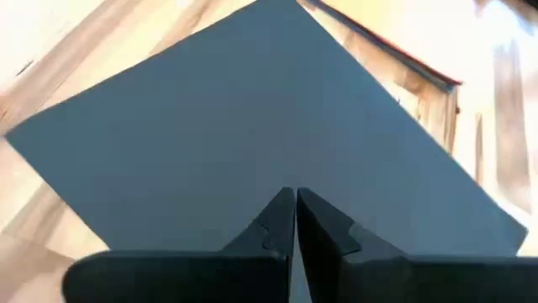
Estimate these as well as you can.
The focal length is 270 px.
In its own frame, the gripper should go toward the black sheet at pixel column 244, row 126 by 2.7cm to the left and 1.4cm up.
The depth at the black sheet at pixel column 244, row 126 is 16.7cm.
